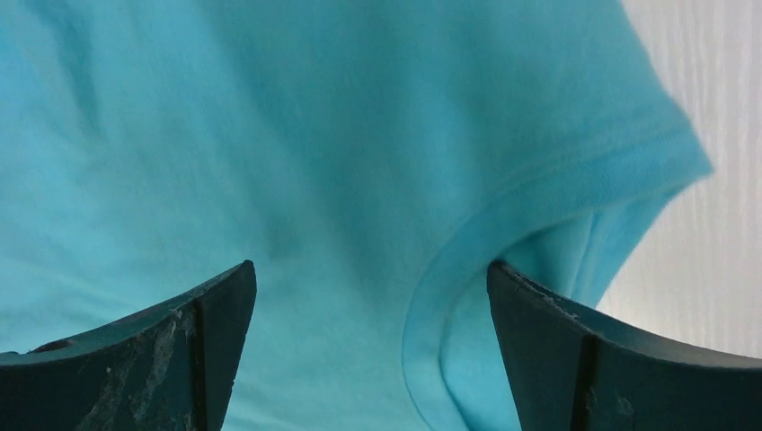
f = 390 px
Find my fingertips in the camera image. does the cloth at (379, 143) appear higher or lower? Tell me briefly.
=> In the camera image, the cloth at (379, 143) appears higher than the fingertips.
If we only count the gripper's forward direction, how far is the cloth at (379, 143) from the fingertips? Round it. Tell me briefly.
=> 3 cm or so.
